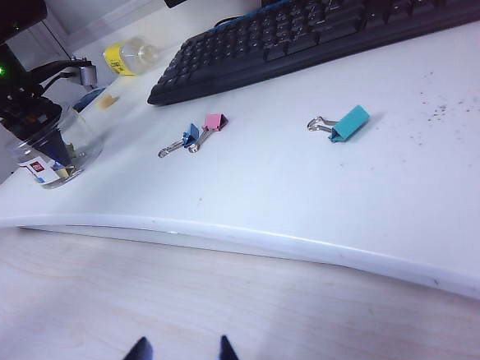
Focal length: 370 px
<question>fingertips to the teal clip @ <342, 129>, forward component along the gripper's pointing direction only? (in centimeters) A rough figure will do. Leave out the unit.</question>
<answer>18</answer>
